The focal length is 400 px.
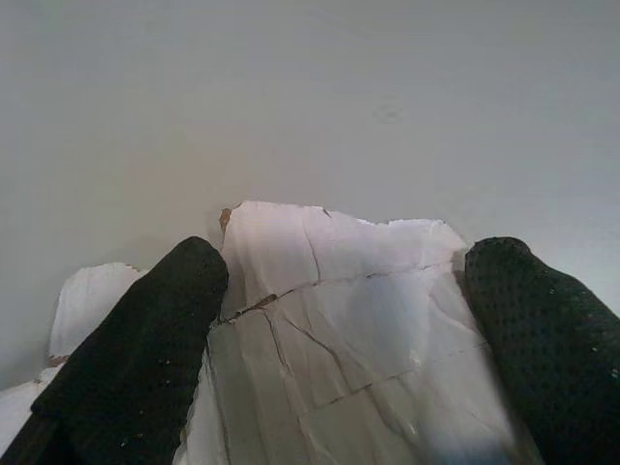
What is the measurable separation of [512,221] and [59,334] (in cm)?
13.4

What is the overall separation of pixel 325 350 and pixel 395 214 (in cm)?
6.2

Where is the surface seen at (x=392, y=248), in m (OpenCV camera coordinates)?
(0.021, 0.004, 0.102)

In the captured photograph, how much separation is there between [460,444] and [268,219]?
6.7cm

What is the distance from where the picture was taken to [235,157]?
14.4cm

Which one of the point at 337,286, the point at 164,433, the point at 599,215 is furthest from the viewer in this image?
the point at 599,215

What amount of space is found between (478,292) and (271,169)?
0.266 feet

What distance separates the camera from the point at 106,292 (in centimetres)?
10.0

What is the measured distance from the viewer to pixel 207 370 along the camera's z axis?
0.087m

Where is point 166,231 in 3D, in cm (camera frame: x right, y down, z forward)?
(-4.7, 0.0, 12.7)

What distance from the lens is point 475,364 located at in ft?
0.275

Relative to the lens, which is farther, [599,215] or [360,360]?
[599,215]

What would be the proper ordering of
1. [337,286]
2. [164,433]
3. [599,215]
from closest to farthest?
[164,433]
[337,286]
[599,215]

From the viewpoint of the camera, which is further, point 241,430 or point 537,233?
point 537,233

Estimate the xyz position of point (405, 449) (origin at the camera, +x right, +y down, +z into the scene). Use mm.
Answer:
(17, 41, 74)

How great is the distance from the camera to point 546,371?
6.7 cm

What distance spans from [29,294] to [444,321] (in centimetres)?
11.3

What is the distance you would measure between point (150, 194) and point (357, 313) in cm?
8.5

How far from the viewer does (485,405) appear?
0.256 ft

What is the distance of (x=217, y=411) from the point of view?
82 millimetres

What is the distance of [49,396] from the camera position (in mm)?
56

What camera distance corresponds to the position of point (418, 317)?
0.089 meters

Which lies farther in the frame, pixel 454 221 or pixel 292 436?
pixel 454 221
